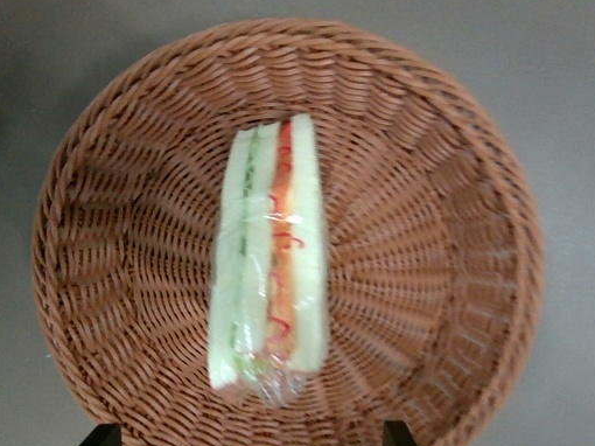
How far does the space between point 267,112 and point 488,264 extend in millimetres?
162

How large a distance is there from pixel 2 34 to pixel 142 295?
0.187 meters

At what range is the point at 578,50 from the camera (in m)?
0.276

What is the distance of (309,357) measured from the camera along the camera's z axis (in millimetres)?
184

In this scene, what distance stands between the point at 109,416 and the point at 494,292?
247 millimetres

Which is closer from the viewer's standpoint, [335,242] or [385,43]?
[385,43]

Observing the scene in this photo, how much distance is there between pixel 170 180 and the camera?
29.5cm

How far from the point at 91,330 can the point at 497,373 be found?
25.0cm

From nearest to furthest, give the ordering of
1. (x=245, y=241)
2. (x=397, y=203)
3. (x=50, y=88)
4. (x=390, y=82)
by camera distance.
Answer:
(x=245, y=241) → (x=390, y=82) → (x=397, y=203) → (x=50, y=88)

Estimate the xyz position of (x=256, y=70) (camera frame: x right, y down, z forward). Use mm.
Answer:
(-22, -83, 255)

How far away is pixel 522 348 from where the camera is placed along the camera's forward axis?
0.816 ft

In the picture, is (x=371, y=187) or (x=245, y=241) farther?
(x=371, y=187)

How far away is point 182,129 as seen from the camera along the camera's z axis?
0.939ft

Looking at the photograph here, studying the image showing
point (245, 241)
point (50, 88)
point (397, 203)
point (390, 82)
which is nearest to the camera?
point (245, 241)

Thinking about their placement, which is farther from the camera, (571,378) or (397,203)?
(571,378)

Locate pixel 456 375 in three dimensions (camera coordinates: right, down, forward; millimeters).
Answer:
(101, 96, 276)

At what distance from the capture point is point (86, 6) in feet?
0.968

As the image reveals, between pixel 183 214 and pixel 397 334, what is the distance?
6.34 inches

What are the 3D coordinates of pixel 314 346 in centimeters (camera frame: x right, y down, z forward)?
(0.7, 5.1, 18.6)

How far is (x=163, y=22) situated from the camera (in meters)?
0.293

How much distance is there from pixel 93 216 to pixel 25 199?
7.6 centimetres

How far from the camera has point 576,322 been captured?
0.991ft

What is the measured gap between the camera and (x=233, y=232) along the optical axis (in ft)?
0.724
